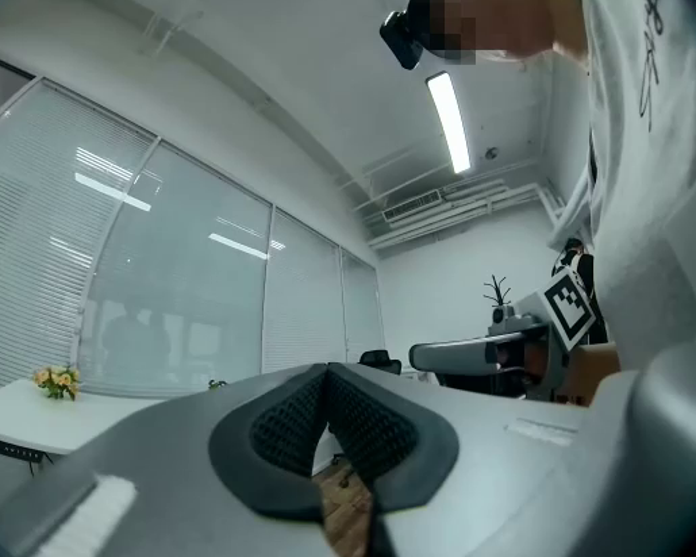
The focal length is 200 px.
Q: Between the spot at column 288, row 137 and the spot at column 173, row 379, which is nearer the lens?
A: The spot at column 173, row 379.
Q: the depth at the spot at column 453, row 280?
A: About 2.96 metres.
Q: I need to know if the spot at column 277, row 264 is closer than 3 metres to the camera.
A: Yes.
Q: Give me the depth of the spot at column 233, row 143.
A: About 1.40 metres.
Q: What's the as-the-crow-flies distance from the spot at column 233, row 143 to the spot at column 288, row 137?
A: About 0.98 metres.
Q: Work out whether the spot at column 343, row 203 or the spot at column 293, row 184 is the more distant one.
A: The spot at column 343, row 203.
